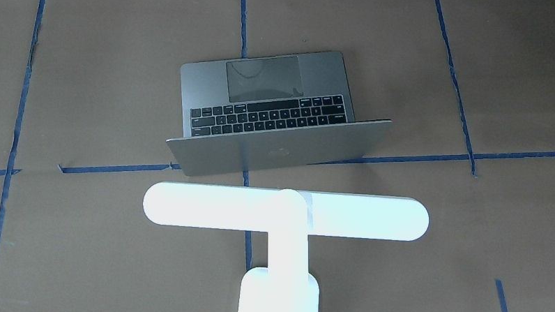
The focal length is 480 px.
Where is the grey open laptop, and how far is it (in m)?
(221, 123), 0.852 m
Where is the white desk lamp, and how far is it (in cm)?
(277, 310), 42.3 cm
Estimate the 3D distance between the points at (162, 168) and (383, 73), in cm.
44.6
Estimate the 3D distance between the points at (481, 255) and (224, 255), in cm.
42.0
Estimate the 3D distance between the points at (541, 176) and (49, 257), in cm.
83.6
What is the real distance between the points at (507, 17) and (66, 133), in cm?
88.4
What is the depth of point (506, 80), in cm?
92.5
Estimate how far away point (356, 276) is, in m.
0.767
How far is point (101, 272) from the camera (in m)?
0.753
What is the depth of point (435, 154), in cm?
85.5
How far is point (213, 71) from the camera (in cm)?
89.3
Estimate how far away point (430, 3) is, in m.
0.995
